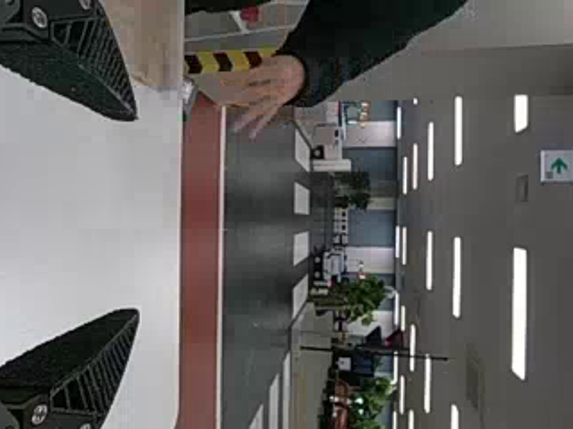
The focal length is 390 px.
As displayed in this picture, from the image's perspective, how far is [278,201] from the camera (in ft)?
18.128

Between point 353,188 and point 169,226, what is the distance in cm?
1236.8

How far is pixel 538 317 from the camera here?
3448mm

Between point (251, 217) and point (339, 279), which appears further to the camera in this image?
point (339, 279)

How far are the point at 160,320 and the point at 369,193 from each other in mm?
12397

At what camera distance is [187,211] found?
2.582 meters

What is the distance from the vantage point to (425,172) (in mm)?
9494

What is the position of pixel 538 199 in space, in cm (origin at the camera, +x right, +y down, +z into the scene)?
(228.0, -13.9, 347.4)

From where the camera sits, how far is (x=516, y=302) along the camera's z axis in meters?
3.771

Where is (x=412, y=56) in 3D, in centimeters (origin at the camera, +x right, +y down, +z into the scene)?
(69.0, -86.8, 210.6)

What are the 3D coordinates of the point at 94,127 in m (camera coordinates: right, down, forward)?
(-0.218, -0.099, 0.441)

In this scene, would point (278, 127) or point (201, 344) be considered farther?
point (278, 127)

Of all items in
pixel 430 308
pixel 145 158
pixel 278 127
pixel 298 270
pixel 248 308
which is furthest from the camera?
pixel 430 308

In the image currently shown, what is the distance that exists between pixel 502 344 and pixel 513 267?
95.5 cm

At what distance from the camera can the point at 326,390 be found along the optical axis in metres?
11.368

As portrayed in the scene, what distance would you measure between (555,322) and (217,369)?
9.185ft

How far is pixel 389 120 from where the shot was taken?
1263.3 cm

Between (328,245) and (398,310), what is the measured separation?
302.7cm

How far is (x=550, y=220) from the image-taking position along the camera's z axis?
127.79 inches

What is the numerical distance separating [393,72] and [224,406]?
2966mm

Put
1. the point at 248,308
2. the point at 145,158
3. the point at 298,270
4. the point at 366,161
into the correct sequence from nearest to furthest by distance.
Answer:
the point at 145,158, the point at 248,308, the point at 298,270, the point at 366,161

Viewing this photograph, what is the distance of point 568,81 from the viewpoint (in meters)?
2.365
